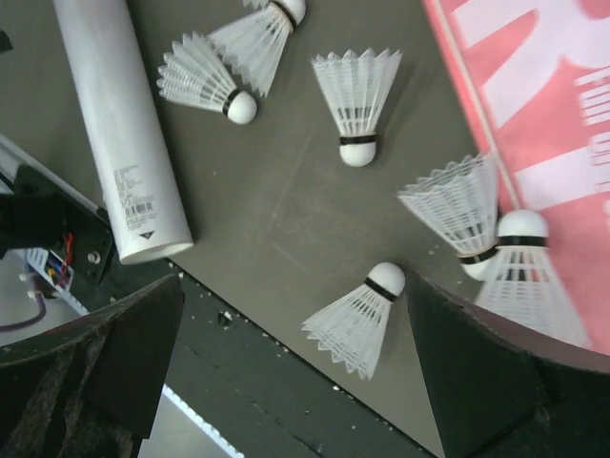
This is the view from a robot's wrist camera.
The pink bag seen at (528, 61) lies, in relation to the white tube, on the right side of it in the image.
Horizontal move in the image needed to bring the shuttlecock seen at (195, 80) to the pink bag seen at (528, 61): right.
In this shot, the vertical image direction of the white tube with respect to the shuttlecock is down.
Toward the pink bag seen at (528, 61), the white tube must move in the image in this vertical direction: up.
